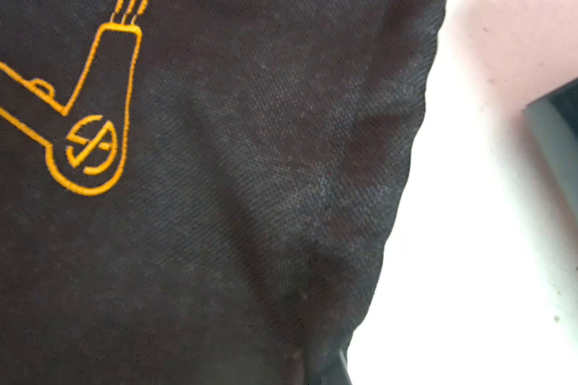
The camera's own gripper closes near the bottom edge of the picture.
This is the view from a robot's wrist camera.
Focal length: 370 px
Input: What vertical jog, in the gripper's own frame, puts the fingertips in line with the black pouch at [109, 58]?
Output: up by 61 mm
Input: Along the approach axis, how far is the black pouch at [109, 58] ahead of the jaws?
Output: about 59 mm
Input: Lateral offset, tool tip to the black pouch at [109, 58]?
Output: left by 67 mm
